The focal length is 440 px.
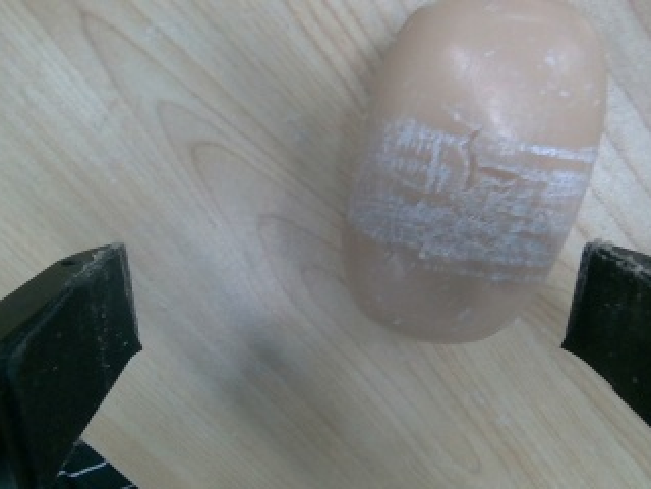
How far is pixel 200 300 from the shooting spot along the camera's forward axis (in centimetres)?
15.5

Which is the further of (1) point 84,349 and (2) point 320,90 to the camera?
(2) point 320,90

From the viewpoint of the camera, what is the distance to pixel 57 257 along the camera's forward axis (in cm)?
15.5

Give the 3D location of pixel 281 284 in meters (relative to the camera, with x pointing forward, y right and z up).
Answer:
(0.148, -0.015, -0.013)

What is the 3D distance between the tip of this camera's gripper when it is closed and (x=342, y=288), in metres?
0.035

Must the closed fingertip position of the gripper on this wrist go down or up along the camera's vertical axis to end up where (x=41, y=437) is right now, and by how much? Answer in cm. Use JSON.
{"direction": "down", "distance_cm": 1.9}

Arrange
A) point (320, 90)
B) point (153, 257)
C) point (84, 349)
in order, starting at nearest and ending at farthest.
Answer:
point (84, 349) → point (320, 90) → point (153, 257)

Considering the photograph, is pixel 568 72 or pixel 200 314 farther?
pixel 200 314

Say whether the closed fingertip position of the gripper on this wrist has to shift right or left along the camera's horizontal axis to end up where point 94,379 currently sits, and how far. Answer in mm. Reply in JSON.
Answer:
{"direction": "left", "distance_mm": 50}

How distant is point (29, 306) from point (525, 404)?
0.153 meters

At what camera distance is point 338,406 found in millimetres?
164

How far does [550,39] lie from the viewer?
0.313 feet

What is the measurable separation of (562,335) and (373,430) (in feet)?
0.248

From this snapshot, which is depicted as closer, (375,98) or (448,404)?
(375,98)

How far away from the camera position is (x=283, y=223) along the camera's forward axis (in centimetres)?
14.0

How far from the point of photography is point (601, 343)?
0.086 meters

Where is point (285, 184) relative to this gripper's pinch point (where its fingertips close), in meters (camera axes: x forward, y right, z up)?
(0.024, -0.021, 0.027)

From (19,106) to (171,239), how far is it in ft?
0.202

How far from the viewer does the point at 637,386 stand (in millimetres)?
78

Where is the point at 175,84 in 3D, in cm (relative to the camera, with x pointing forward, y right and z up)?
(12.9, -4.4, 4.7)

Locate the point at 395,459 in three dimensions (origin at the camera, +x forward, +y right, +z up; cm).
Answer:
(17.0, 2.7, -8.3)

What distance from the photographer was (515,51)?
0.095m

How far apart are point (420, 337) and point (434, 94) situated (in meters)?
0.065

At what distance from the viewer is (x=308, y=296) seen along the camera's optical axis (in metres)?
0.149

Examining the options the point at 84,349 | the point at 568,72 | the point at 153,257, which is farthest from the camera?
the point at 153,257

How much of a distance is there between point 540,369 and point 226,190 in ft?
0.394

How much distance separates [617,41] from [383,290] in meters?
0.087
